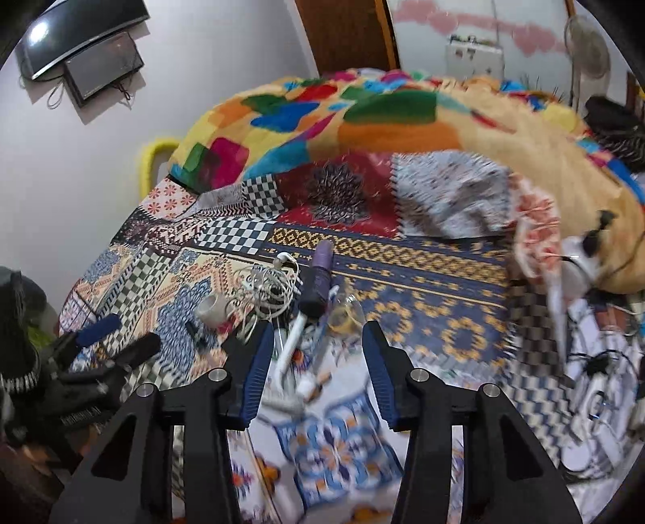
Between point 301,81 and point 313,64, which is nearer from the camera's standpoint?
point 301,81

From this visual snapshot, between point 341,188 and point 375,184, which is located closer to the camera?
point 375,184

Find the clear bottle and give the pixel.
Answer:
(345, 315)

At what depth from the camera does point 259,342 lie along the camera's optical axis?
0.10 metres

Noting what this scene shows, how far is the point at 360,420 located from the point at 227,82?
6.291 feet

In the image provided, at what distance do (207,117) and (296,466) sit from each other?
82.3 cm

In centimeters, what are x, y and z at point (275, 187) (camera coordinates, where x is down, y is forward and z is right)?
(-14.0, 42.1, -6.9)

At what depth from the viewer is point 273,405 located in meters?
0.19

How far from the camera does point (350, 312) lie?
232 mm

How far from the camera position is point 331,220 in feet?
1.24

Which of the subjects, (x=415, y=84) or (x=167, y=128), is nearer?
(x=415, y=84)

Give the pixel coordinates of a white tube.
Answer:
(292, 343)

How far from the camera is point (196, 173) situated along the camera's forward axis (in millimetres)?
584

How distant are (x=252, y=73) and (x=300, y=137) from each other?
176.0 centimetres

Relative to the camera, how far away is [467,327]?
0.19 m

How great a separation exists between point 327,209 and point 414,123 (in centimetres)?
20.0

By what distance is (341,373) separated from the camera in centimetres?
19.9

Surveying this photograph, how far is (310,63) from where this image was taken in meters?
2.01

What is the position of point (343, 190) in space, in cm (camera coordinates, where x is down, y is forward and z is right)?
(-11.7, 36.9, 4.3)
